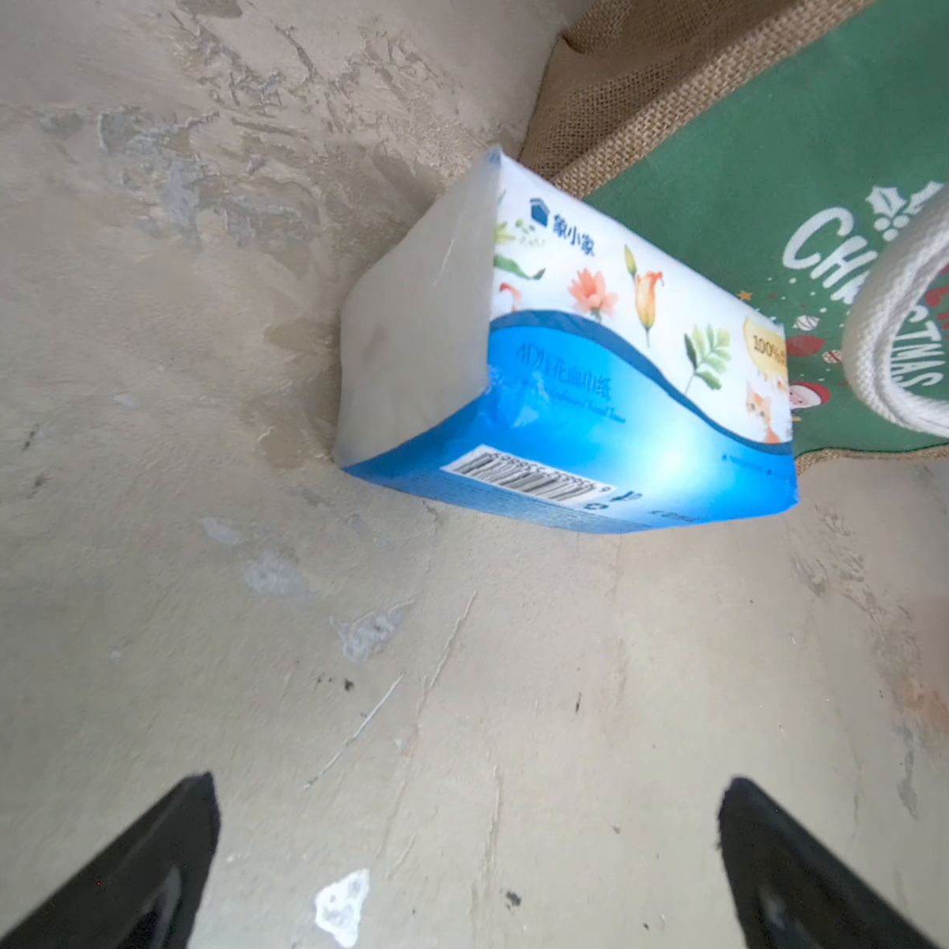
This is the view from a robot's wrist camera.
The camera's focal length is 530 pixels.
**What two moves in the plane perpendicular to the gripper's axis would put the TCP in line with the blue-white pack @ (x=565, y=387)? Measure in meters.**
right: 0.020 and up: 0.048

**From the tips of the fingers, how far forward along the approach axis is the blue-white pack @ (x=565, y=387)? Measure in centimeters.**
5.2

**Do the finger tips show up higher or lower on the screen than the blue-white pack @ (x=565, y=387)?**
lower

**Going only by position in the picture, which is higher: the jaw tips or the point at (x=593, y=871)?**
the jaw tips

